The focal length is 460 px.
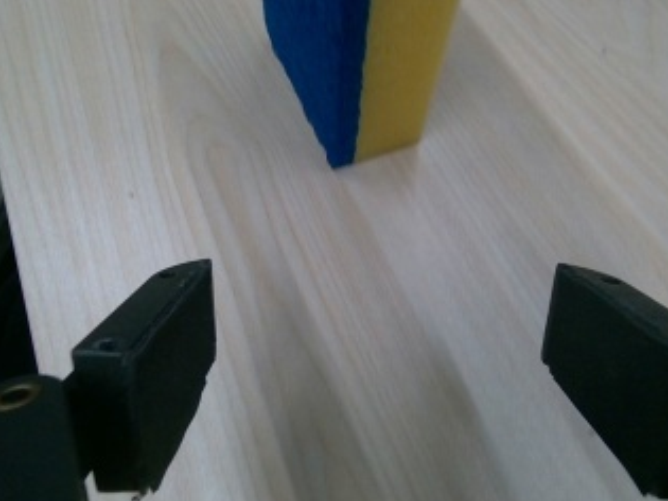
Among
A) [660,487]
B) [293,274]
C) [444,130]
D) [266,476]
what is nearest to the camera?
[660,487]

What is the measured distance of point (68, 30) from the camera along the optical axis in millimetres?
185

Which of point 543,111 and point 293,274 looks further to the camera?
point 543,111

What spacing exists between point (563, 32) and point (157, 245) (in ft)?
0.572

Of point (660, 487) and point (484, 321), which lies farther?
point (484, 321)

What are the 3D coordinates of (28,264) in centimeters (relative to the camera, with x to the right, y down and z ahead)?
(-9.7, 0.4, 14.6)

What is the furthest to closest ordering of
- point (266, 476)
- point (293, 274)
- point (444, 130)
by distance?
point (444, 130), point (293, 274), point (266, 476)

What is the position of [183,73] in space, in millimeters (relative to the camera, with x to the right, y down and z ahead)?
(-58, -68, 176)

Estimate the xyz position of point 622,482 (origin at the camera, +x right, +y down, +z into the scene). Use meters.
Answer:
(0.078, 0.063, 0.123)

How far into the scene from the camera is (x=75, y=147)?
163 millimetres

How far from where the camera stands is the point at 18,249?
0.485 ft

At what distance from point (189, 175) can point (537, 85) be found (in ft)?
0.433

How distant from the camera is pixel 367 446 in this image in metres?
0.126

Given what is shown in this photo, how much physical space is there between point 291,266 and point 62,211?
80 millimetres

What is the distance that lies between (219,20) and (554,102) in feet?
0.443

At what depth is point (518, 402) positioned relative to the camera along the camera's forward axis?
13.0cm

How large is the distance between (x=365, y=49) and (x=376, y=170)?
0.162 feet

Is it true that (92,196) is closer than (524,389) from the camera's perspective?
No

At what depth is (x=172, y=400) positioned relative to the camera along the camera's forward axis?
0.242 ft

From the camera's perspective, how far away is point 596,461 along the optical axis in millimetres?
125

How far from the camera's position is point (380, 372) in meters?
0.133

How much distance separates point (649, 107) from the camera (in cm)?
16.9

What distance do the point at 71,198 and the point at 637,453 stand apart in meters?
0.168
